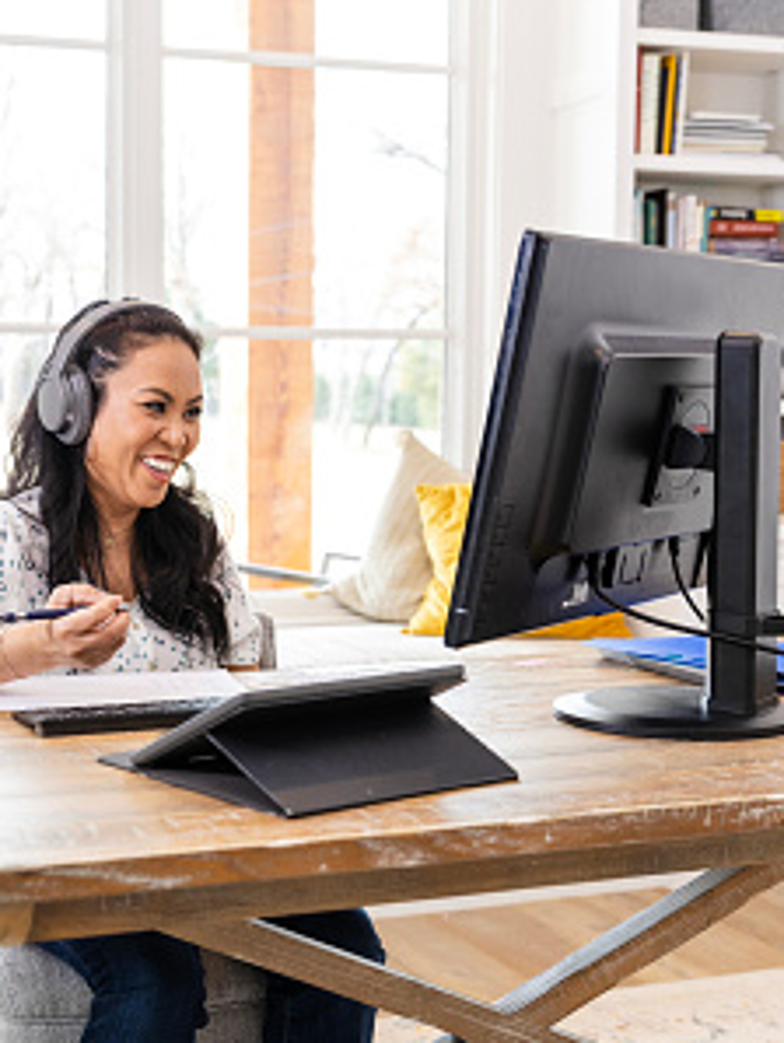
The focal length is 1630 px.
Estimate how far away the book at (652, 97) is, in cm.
393.4
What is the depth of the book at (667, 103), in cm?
395.5
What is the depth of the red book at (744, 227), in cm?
412.5
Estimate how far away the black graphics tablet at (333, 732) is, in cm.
134.1
